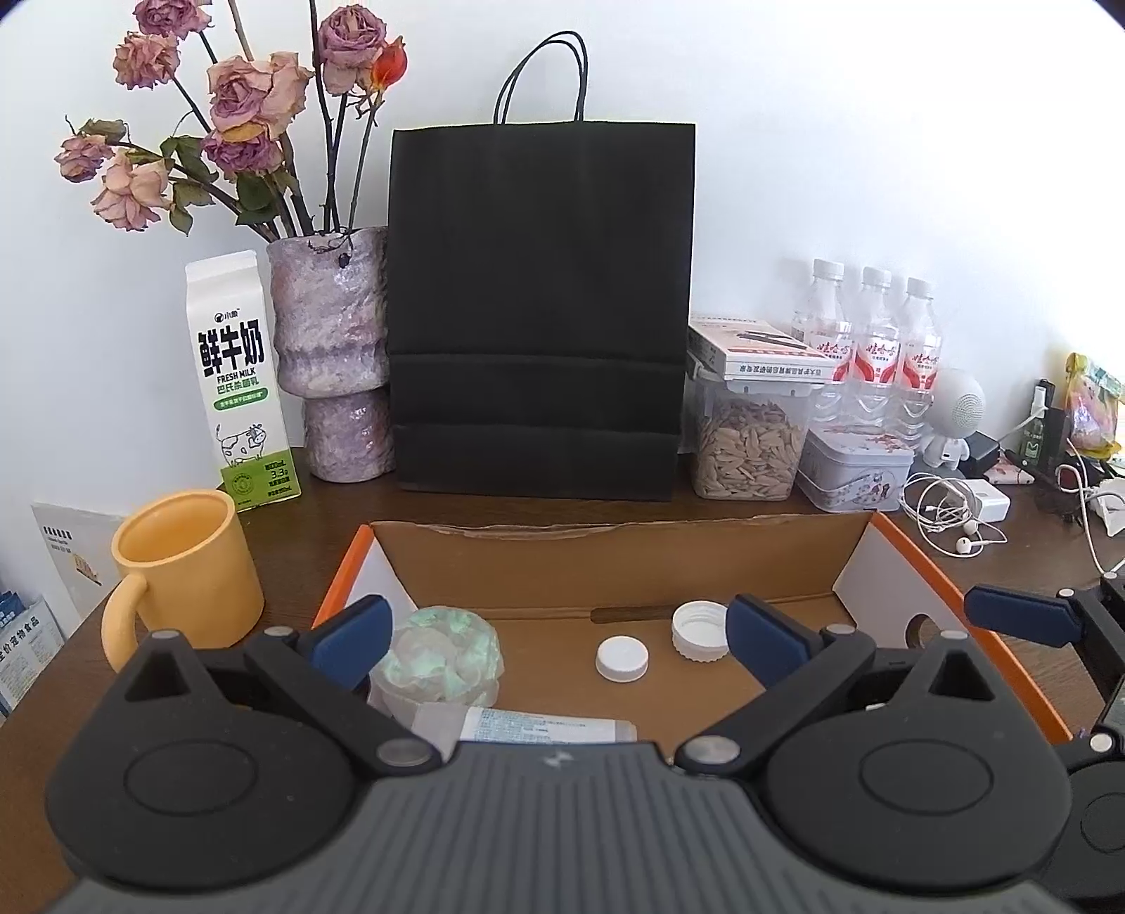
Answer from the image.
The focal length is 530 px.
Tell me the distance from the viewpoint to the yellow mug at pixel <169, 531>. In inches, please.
11.7 inches
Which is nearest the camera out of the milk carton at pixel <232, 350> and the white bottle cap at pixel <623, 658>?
The white bottle cap
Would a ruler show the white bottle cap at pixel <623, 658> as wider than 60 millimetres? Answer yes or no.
No
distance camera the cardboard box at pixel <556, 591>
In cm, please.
32.0 centimetres
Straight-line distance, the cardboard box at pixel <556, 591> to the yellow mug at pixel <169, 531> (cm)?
27.9 centimetres
